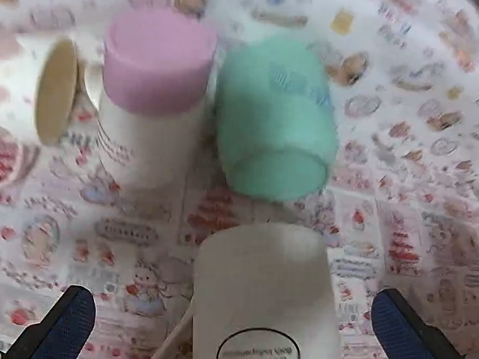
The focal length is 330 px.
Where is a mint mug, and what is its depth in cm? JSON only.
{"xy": [272, 127], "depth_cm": 19.4}
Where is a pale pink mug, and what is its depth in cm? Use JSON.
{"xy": [2, 94], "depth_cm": 16.6}
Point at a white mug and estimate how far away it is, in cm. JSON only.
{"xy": [264, 335], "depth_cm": 13.3}
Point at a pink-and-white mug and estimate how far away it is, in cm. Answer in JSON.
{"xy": [152, 94], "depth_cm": 16.9}
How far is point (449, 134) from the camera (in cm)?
29.7
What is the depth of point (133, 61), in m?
0.153
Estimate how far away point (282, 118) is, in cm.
19.5
